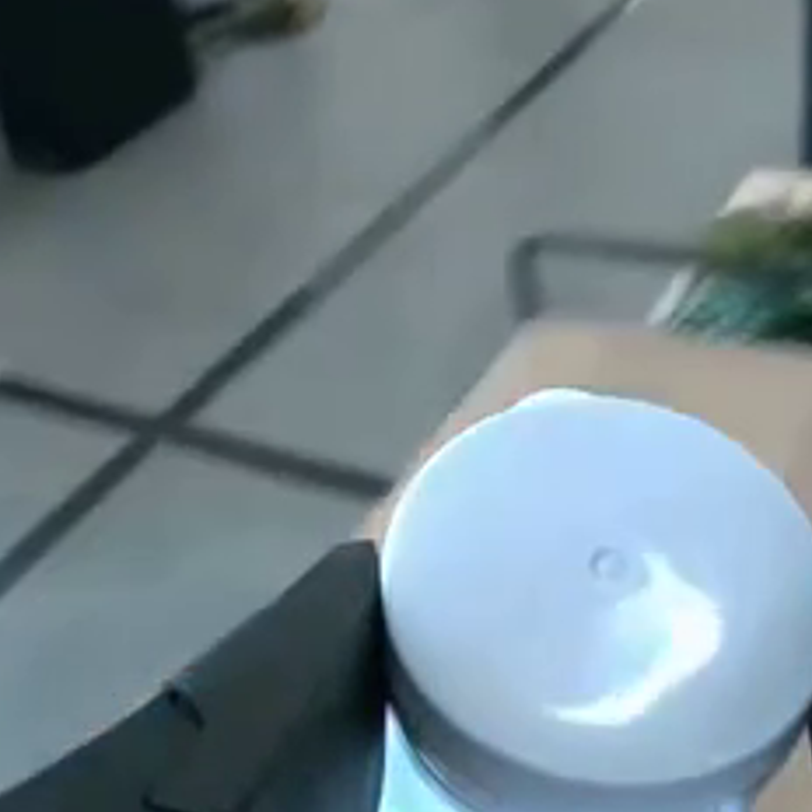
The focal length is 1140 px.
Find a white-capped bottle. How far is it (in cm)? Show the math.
Position in the image: (603, 621)
Opposite edges: (389, 701), (801, 732)
Size in pixels = sqrt((801 - 389)**2 + (732 - 701)**2) = 413 px
Actual size ~ 3.1 cm
Distance from the camera = focal length * actual size / size in pixels = 1140 * 3.1 / 413 = 8.6 cm
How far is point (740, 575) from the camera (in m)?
0.088
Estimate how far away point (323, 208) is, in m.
2.843
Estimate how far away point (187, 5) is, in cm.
418.0
